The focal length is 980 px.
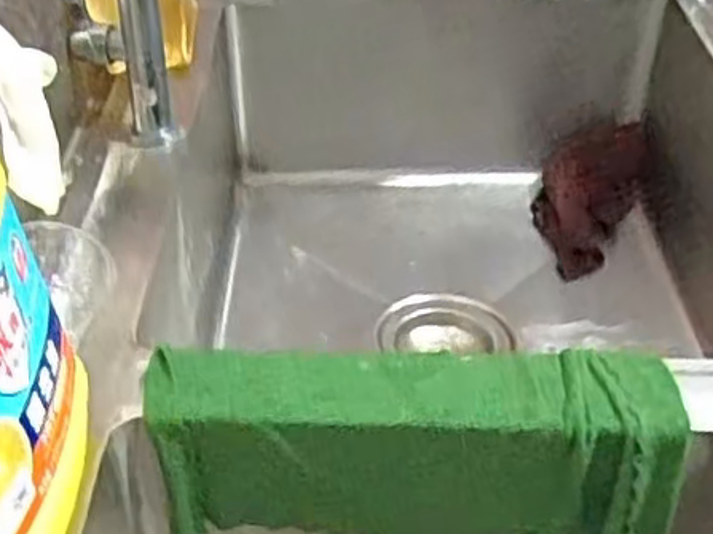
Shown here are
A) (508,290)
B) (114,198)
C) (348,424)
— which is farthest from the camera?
(508,290)

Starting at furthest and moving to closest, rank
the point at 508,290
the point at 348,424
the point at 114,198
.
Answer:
the point at 508,290 → the point at 114,198 → the point at 348,424

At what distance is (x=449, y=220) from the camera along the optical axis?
101.9 centimetres

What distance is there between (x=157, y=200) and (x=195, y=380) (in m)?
0.25

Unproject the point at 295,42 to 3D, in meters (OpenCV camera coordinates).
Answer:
(-0.063, -0.227, 0.999)

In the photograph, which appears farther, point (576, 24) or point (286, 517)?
point (576, 24)

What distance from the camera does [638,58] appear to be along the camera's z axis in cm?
97.1

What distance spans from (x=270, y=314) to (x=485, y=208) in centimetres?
27.3

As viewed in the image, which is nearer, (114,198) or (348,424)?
(348,424)

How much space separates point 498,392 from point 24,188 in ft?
1.02

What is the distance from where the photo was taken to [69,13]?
695mm

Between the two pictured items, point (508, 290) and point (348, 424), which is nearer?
point (348, 424)

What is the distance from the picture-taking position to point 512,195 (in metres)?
1.04

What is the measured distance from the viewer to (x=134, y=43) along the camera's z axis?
27.58 inches

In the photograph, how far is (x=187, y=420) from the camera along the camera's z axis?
505mm

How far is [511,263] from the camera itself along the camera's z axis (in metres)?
0.96

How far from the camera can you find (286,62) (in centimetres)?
101.1

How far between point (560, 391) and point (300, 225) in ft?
1.69

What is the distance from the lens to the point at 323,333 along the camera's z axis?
0.87m

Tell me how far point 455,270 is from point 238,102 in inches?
11.27

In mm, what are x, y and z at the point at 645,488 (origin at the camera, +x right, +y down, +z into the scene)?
(146, 114, 526)

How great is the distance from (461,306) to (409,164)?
0.691ft

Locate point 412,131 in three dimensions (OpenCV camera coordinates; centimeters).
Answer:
(5.5, -14.0, 103.7)
